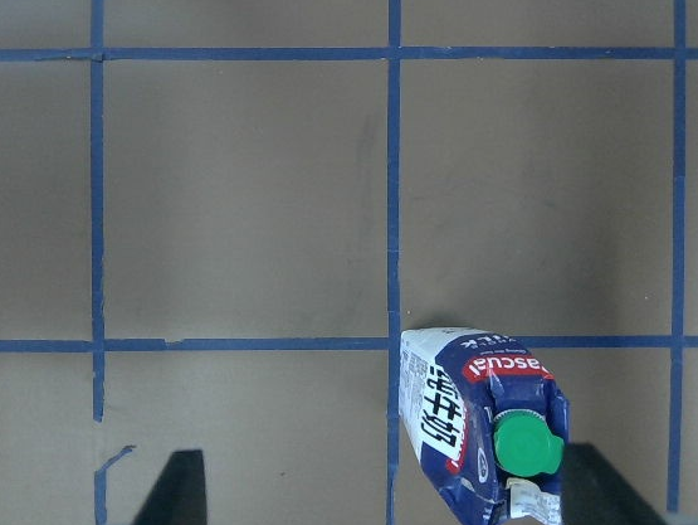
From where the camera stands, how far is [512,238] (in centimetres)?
48.5

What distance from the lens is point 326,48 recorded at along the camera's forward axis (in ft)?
1.541

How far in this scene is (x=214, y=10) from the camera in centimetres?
46.6

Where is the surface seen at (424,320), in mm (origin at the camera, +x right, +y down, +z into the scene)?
(63, 48, 488)

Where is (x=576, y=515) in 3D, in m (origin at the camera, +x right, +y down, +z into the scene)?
(0.054, 0.060, 0.140)

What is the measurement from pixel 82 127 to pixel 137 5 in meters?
0.109

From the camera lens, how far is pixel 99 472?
0.488 m

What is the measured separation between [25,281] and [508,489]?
40.2 cm

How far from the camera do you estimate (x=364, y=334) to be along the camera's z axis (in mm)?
487

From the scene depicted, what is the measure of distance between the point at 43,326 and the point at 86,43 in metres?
0.235

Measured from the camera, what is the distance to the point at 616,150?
483 mm

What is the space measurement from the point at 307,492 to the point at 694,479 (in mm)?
330

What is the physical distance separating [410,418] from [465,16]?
1.055 ft

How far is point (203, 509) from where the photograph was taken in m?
0.145

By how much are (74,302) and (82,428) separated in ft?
0.346

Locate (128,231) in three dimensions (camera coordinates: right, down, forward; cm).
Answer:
(-18.1, -2.6, 47.5)

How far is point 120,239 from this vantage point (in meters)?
0.476

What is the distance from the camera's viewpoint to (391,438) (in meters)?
0.493
